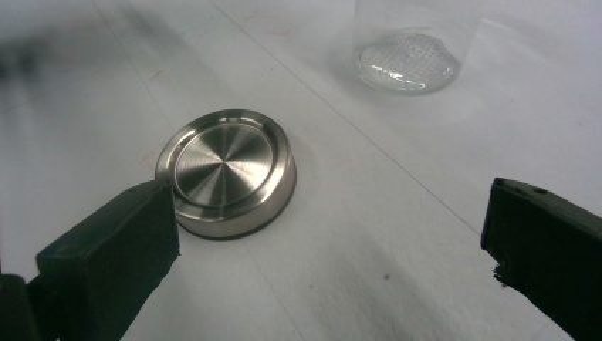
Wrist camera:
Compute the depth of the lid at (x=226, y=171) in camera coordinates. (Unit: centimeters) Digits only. 15.6
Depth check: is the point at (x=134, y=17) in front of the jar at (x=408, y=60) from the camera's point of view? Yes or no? No.
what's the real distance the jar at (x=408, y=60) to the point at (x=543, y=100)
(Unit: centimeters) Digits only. 8.6
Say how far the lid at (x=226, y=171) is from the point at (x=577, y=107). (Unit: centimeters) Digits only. 20.7
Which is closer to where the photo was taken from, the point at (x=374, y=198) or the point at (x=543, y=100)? point at (x=374, y=198)
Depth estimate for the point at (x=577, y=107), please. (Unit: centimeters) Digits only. 18.2
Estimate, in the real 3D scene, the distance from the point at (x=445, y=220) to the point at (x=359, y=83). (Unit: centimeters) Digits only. 10.8
